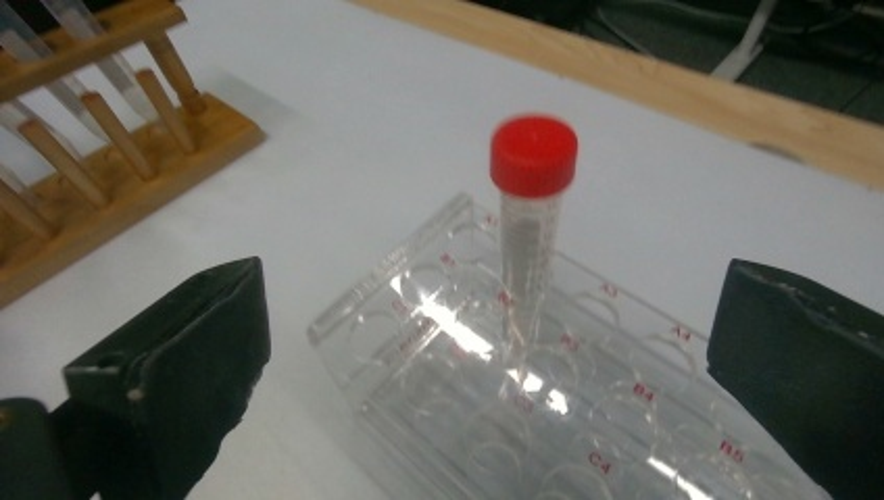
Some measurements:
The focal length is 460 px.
[INFO] the red cap_width: 1.9 cm
[INFO] farther from lens, the wooden tube rack or the red cap: the wooden tube rack
